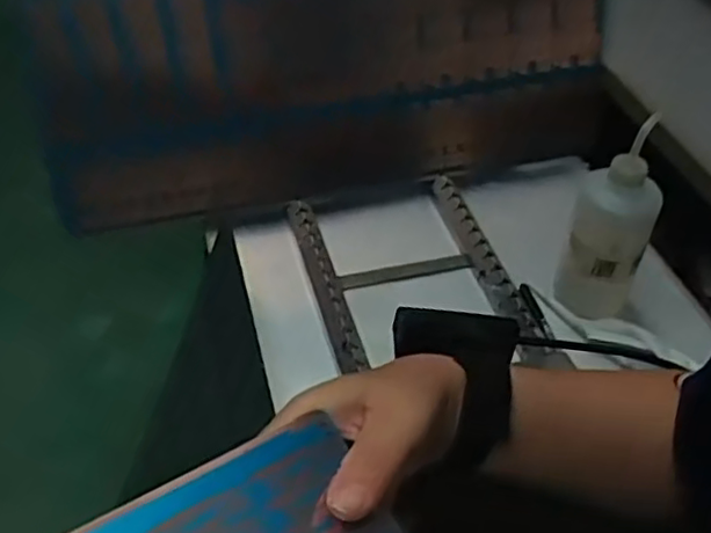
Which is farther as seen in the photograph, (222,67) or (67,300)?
(67,300)

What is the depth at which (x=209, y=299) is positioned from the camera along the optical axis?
805mm

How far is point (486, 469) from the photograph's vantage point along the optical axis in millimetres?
407

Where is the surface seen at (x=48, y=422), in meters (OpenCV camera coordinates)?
(-0.624, 0.317, 1.513)

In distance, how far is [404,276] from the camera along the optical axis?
32.21 inches

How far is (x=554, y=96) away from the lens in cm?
90.8

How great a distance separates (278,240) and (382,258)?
17.1 centimetres

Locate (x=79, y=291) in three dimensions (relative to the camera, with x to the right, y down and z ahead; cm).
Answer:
(-52.2, 4.7, 141.1)

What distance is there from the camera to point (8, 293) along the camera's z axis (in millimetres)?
1390

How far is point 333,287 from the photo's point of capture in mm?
768

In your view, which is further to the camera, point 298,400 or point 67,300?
point 67,300

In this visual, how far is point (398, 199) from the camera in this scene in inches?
36.49

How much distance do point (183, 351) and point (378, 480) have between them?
0.617 metres

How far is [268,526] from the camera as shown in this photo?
0.963ft

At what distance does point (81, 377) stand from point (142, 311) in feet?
0.657

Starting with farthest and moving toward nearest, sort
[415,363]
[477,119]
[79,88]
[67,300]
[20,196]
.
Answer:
[67,300]
[20,196]
[477,119]
[79,88]
[415,363]

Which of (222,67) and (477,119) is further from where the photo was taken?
(477,119)

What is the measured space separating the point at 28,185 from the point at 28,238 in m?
0.115

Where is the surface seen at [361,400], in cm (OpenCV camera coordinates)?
(0.3, 6.1, 33.8)

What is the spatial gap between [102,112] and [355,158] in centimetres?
29.3

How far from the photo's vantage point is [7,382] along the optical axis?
1.468 meters

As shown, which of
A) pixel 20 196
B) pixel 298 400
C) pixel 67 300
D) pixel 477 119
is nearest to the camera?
pixel 298 400

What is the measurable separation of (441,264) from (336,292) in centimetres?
13.1
